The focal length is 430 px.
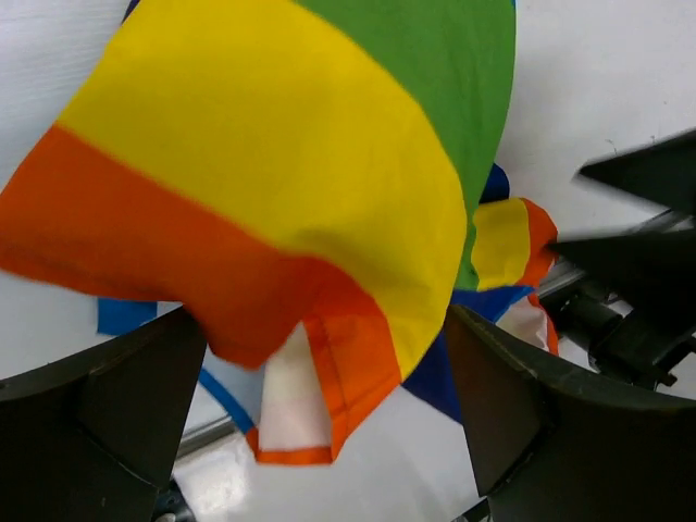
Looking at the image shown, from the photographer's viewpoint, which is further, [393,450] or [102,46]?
[393,450]

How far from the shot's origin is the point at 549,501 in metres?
0.074

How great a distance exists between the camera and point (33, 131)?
19.9cm

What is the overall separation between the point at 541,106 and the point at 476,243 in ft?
0.524

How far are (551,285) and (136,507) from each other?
535 mm

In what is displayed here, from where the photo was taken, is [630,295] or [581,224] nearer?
[630,295]

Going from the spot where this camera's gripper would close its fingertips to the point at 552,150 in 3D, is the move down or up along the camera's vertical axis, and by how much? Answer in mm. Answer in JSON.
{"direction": "up", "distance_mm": 126}

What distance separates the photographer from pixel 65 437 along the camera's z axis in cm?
7.3

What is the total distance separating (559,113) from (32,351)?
45.3 centimetres

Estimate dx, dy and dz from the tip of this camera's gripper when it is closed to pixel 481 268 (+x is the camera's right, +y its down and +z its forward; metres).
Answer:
(0.103, -0.014, 0.149)

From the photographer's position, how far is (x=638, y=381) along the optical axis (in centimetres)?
44.9

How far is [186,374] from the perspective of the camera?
0.128 m

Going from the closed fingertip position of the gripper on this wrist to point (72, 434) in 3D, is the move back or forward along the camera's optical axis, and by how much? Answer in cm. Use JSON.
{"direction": "back", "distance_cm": 7.5}

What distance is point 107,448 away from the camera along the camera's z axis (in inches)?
3.37

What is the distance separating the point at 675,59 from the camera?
43.1 centimetres

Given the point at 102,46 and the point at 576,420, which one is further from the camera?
the point at 102,46

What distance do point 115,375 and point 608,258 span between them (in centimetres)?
23.8

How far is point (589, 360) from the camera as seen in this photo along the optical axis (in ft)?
1.675

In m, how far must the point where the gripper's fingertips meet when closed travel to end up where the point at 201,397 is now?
0.235

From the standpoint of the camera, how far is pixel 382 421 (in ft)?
1.567

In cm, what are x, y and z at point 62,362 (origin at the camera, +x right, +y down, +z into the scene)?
(-6.1, 2.2, 9.0)

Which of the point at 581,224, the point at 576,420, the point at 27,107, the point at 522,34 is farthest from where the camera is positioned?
the point at 581,224

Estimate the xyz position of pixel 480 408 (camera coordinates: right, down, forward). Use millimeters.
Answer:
(36, 38, 109)

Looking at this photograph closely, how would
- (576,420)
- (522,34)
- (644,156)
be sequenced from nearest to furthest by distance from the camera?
(576,420) < (644,156) < (522,34)

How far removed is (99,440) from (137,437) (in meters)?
0.017

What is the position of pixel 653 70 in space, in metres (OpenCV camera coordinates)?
(0.312, -0.195, 0.421)
